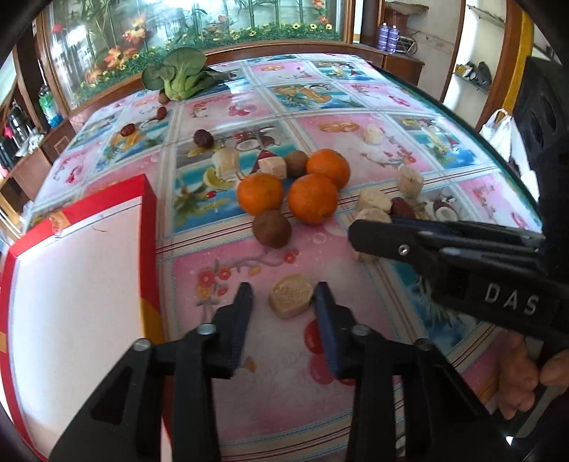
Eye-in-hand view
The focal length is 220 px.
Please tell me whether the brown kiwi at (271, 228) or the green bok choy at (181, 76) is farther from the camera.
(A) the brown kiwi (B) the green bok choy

(B)

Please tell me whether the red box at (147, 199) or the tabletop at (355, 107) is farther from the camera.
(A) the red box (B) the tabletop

(B)

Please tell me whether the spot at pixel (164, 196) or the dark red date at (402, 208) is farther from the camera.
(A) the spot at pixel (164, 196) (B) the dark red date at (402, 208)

(A)

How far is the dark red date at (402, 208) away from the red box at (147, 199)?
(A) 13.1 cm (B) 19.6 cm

(B)

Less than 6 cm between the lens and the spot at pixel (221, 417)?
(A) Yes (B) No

(B)

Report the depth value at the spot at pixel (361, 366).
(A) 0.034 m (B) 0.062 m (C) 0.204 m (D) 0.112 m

(B)

